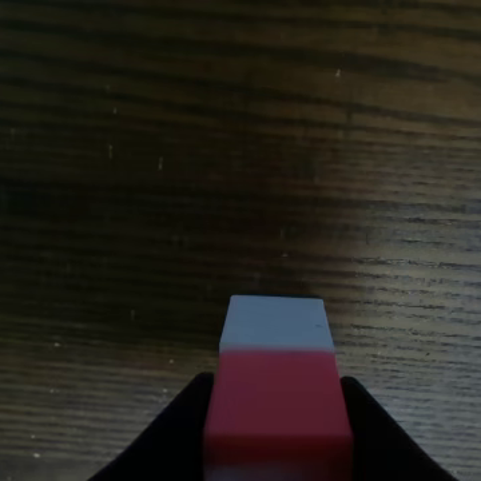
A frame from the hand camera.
For alignment with the white block at (x=274, y=325), how much vertical motion in the tool frame does the gripper need (mm)?
Up 11 millimeters.

What is the projected distance from the fingertips to the white block at (x=274, y=325) along the approach direction (mm)?
13 millimeters.

Do you know how far the fingertips are from the red cube at (x=270, y=417) (mm)?
28 millimeters.

